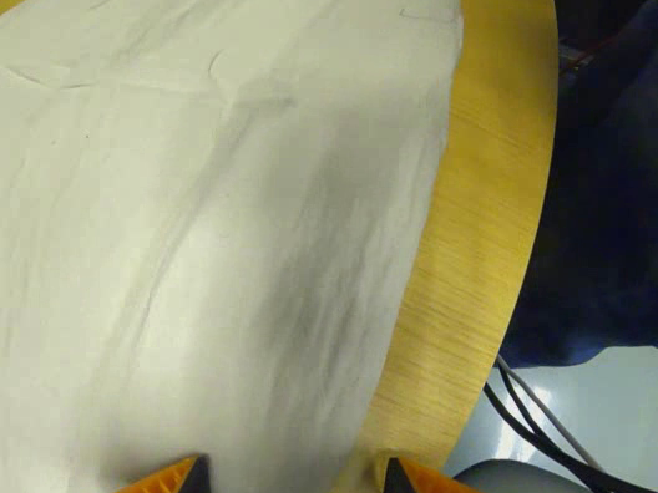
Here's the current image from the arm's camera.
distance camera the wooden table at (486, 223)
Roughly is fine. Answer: 16cm
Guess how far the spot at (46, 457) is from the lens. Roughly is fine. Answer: 11cm
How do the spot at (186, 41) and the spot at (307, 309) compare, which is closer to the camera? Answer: The spot at (307, 309)
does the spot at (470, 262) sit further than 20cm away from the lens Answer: No
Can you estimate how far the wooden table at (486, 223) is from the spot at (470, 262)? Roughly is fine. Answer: 2cm
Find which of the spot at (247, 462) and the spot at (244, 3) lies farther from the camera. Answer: The spot at (244, 3)
